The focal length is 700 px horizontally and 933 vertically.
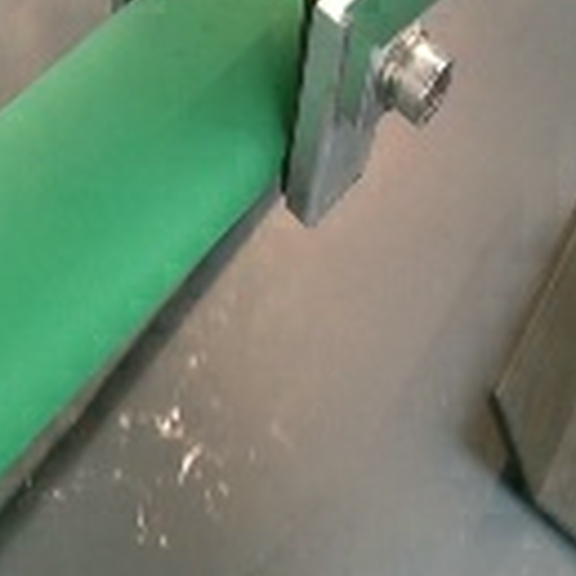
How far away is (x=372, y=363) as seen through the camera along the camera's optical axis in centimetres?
30.7

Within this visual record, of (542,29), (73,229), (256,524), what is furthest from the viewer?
(542,29)

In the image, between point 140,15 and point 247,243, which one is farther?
point 247,243

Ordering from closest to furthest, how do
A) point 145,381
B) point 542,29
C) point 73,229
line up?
point 73,229 < point 145,381 < point 542,29

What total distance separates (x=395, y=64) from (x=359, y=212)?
0.734ft

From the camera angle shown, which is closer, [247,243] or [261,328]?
[261,328]

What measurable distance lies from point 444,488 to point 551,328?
62mm

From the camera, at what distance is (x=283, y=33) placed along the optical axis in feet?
0.449

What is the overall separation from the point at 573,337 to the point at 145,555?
0.591 ft

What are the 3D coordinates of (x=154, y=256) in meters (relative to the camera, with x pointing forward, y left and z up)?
(0.124, 0.024, 0.004)

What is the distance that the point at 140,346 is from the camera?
11.76 inches

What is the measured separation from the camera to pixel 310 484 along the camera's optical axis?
0.279m

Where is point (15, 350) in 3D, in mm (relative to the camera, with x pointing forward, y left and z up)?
(109, 44, -8)

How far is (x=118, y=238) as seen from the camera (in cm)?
11.9

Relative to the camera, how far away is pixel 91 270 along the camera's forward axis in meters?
0.116

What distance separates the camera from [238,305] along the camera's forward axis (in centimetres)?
31.3

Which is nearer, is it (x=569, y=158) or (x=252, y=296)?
(x=252, y=296)

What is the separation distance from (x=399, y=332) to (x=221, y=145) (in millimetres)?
198

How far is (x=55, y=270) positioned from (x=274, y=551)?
0.571 feet

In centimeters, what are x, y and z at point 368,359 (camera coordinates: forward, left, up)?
(30.7, -3.3, -2.2)

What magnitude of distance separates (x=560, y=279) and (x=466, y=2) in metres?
0.184

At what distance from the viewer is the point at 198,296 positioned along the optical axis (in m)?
0.313

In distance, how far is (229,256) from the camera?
32.5 cm
